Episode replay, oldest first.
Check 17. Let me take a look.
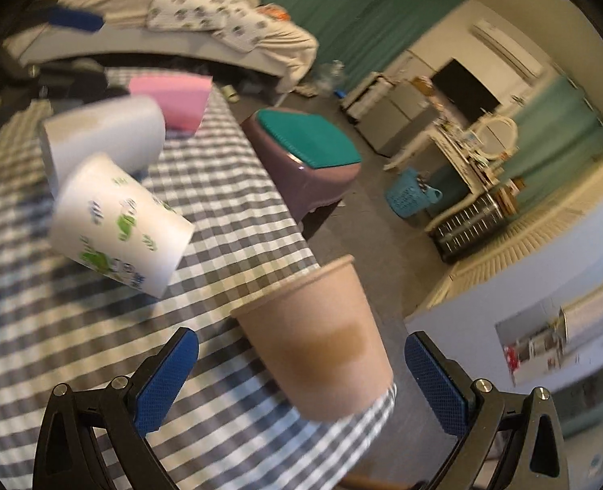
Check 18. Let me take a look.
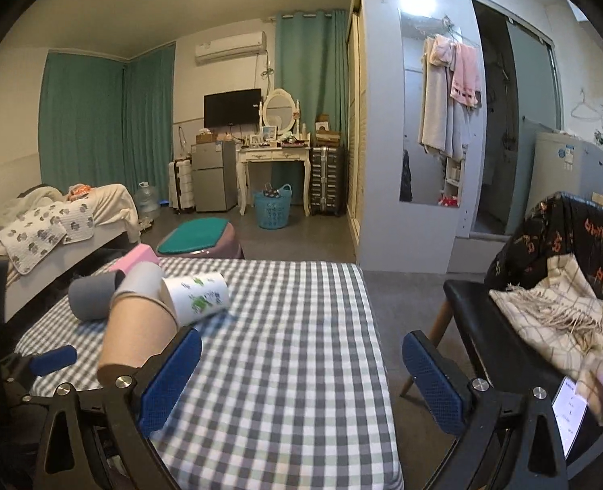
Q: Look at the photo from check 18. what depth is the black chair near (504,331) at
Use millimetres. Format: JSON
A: {"value_mm": 329}
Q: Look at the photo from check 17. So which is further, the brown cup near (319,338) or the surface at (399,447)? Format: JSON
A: {"value": "surface at (399,447)"}
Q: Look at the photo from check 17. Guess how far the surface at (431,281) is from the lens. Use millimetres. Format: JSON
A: {"value_mm": 1633}
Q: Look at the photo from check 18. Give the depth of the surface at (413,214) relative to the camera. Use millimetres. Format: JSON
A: {"value_mm": 1311}
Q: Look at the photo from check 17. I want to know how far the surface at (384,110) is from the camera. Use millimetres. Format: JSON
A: {"value_mm": 2167}
